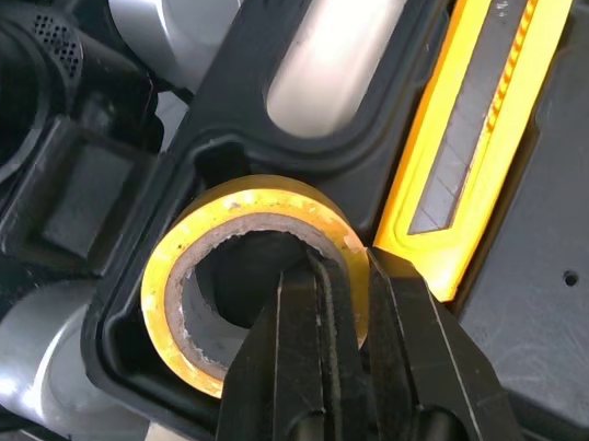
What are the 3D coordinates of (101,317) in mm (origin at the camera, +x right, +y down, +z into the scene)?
(-43, 22, 98)

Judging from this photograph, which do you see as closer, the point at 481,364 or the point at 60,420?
the point at 481,364

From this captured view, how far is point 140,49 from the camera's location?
0.868 feet

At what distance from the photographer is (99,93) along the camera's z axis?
8.92 inches

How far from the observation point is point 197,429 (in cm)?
10.0

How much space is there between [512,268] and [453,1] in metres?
0.073

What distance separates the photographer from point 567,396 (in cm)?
9.4

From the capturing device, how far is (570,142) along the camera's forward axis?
100 millimetres

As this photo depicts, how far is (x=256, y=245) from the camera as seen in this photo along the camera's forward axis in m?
0.105

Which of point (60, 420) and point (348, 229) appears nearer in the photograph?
point (348, 229)

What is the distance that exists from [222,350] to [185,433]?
0.069ft

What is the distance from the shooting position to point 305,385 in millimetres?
59

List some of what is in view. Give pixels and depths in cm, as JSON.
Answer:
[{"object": "yellow tape roll", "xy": [244, 189], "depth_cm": 8.8}]

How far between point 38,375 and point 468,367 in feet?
0.804

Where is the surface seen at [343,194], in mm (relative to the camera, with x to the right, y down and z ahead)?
(12, -6, 107)

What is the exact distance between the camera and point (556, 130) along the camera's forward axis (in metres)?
0.101

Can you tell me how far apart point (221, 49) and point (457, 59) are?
0.059 m

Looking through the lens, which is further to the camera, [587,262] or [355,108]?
[355,108]
